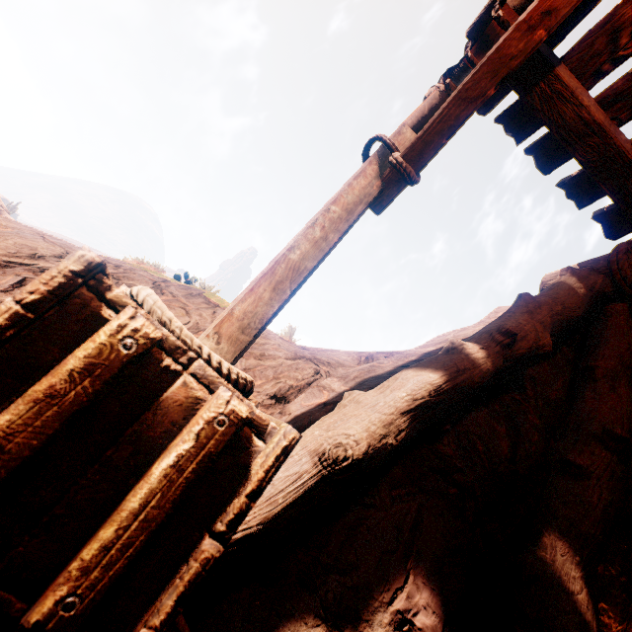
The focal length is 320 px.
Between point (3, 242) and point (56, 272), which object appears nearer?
point (56, 272)

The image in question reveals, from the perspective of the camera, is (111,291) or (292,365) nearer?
(111,291)

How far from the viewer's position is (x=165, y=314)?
776 mm

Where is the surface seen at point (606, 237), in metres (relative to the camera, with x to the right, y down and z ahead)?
(2.85, -0.77, 3.10)

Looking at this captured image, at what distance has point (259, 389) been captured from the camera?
3.76 meters

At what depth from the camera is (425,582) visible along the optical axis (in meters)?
1.79

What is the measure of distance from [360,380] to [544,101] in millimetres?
2701

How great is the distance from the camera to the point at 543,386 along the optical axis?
9.02ft

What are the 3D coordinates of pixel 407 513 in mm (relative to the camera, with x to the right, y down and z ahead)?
(548, 1187, 1895)

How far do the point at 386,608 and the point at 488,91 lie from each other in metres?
3.05

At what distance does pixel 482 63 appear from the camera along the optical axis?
1.96m

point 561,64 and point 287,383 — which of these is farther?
point 287,383

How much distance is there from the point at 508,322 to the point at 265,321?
1.83 m

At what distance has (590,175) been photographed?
2732mm

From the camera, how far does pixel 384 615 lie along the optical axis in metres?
1.61

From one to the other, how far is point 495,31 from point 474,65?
0.21 metres

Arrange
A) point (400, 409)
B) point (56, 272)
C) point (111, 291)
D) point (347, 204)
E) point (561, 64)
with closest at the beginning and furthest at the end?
1. point (56, 272)
2. point (111, 291)
3. point (400, 409)
4. point (347, 204)
5. point (561, 64)

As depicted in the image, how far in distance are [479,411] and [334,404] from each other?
112 centimetres

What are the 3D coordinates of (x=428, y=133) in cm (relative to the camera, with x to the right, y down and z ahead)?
(77, -125, 216)

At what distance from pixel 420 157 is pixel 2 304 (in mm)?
2374

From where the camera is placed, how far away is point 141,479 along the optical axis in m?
0.67

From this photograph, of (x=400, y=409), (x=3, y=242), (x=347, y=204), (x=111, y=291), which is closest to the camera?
(x=111, y=291)

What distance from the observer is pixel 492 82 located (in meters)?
1.98
